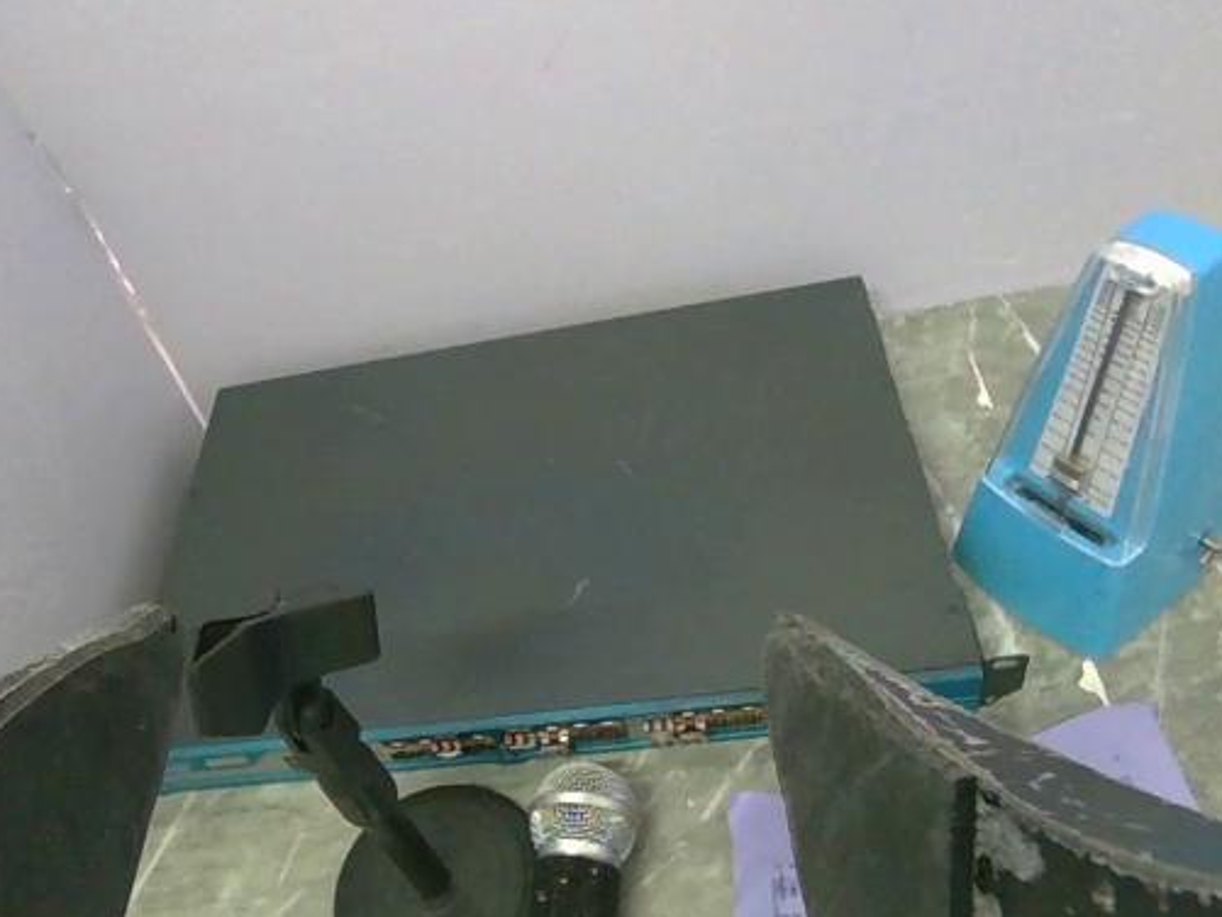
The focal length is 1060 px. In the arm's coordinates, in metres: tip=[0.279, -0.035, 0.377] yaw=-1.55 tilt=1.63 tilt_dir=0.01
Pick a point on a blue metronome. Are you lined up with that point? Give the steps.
Blue metronome: at (1106, 496)
Going straight down, the gripper lands: below the picture
Offset right in the picture ≈ 0.214 m
Offset up in the picture ≈ 0.234 m
Picture right, in the arm's axes = (cos(yaw), sin(yaw)) = (cos(-1.55), sin(-1.55)) = (0.021, -1.000)
Picture up, in the arm's axes = (-sin(yaw), cos(yaw)) = (1.000, 0.021)
Move = offset right * picture right + offset up * picture up = 0.214 * (0.021, -1.000) + 0.234 * (1.000, 0.021) = (0.238, -0.209) m
Target = tip + move = (0.279, -0.035) + (0.238, -0.209) = (0.517, -0.244) m
Distance to move = sqrt(0.238^2 + (-0.209)^2) = 0.317 m
Lined up (within 0.02 m)? 0.317 >= 0.02, so no
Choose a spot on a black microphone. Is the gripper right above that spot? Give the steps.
Black microphone: at (581, 808)
Going straight down, the gripper lands: below the picture
Offset right in the picture ≈ -0.034 m
Offset up in the picture ≈ 0.133 m
Picture right, in the arm's axes = (cos(yaw), sin(yaw)) = (cos(-1.55), sin(-1.55)) = (0.021, -1.000)
Picture up, in the arm's axes = (-sin(yaw), cos(yaw)) = (1.000, 0.021)
Move = offset right * picture right + offset up * picture up = -0.034 * (0.021, -1.000) + 0.133 * (1.000, 0.021) = (0.132, 0.037) m
Target = tip + move = (0.279, -0.035) + (0.132, 0.037) = (0.411, 0.002) m
Distance to move = sqrt(0.132^2 + 0.037^2) = 0.137 m
Lined up (within 0.02 m)? 0.137 >= 0.02, so no
